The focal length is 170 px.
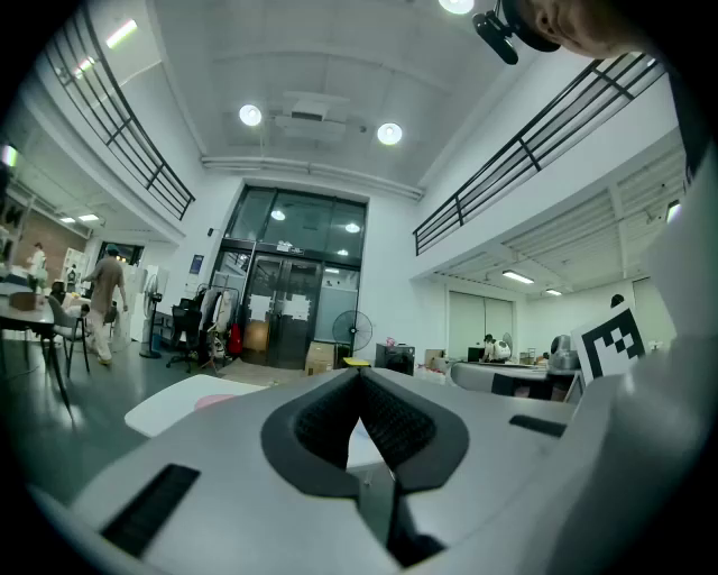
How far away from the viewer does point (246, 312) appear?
361.0cm

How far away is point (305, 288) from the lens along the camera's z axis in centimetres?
405.5

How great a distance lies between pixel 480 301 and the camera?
5.108 m

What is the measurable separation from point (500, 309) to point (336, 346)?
6106 millimetres

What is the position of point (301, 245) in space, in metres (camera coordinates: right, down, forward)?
(-1.516, -1.062, 4.309)

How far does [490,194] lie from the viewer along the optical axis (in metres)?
2.232

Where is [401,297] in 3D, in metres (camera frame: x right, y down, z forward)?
(1.075, 0.293, 4.234)

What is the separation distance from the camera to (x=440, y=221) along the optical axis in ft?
12.091

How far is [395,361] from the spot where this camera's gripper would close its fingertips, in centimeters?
329.8

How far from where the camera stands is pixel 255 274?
3.838 meters

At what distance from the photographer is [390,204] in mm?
4800

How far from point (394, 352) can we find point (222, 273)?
447.9cm

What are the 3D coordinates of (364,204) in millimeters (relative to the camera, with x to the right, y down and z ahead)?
(168, -2513, 5011)

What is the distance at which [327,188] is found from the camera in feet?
14.644

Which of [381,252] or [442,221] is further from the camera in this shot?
[381,252]

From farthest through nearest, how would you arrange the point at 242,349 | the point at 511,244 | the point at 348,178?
the point at 348,178 > the point at 242,349 > the point at 511,244

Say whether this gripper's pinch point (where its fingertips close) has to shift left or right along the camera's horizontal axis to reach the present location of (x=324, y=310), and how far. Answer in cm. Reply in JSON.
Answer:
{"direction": "left", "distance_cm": 82.8}

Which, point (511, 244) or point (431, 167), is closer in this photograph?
point (511, 244)

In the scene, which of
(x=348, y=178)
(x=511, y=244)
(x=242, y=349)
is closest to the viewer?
(x=511, y=244)

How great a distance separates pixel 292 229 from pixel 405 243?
10.353 ft

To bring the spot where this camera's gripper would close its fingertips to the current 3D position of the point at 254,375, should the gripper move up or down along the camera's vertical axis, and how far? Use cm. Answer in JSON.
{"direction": "down", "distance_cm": 168.0}

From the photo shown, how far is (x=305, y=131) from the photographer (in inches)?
131.42

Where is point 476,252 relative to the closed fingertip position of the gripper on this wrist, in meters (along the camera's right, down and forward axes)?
(2.021, -0.631, 2.466)

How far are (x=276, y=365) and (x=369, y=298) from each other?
8.941 ft

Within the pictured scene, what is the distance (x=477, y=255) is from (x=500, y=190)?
1.416 m

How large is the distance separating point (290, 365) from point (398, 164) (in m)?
5.993

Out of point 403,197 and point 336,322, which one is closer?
point 336,322
